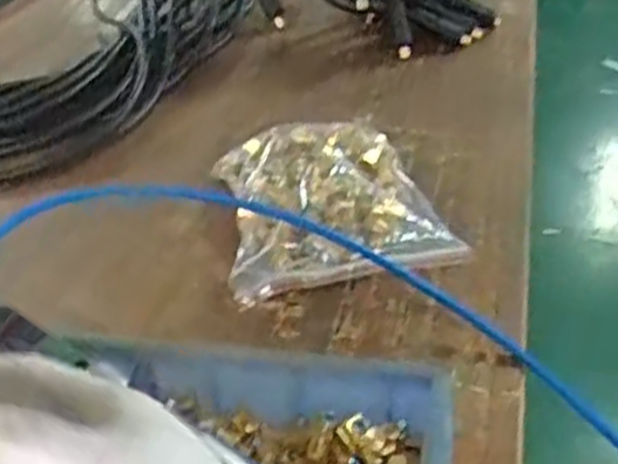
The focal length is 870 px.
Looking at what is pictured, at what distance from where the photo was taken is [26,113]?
95.6cm

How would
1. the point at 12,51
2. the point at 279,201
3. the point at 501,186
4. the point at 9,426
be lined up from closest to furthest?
the point at 9,426 < the point at 279,201 < the point at 501,186 < the point at 12,51

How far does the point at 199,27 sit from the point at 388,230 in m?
0.561

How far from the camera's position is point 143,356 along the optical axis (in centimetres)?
54.4

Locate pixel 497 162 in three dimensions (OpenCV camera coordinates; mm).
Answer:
(199, -73, 915)

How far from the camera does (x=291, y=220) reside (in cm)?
70.7

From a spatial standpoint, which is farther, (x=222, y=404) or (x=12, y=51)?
(x=12, y=51)

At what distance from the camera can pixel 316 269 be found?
0.714m

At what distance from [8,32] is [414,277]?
2.892ft

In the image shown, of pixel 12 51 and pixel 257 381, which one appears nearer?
pixel 257 381

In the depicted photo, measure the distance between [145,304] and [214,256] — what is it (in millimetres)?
94

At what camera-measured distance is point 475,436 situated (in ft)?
1.916

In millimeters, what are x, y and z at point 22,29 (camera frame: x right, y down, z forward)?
(-424, -299, 1294)

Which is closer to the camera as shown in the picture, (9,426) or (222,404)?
(9,426)

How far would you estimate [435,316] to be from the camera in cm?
69.6

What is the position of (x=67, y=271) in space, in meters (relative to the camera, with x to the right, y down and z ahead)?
(-0.200, 0.033, 0.726)

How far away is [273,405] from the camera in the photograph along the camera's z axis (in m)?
0.545

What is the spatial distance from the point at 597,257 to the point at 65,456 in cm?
183.4

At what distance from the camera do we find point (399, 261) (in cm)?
71.1

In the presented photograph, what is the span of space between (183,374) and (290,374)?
66 millimetres

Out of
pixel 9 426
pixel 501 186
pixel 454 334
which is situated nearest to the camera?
pixel 9 426

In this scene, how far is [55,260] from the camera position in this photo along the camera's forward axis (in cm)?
73.1

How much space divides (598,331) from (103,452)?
178.6 centimetres
